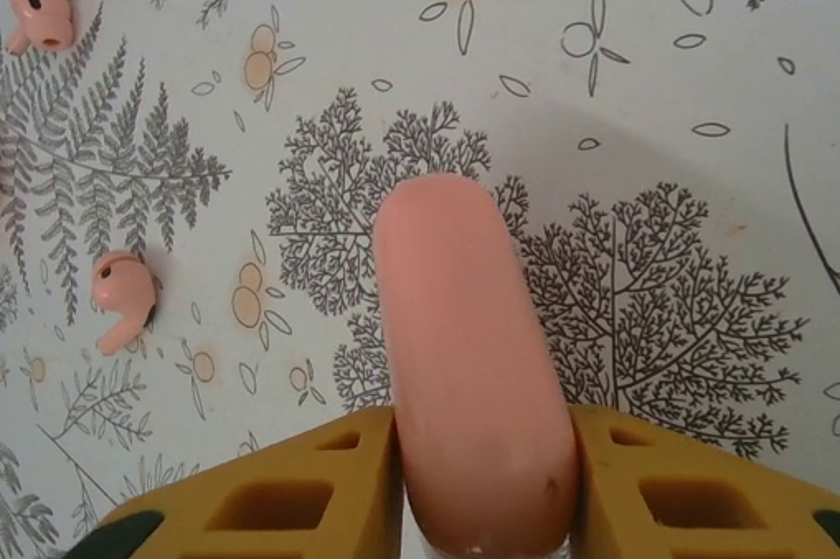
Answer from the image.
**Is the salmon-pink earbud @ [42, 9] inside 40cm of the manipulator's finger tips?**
yes

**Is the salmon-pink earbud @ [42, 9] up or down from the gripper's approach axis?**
up

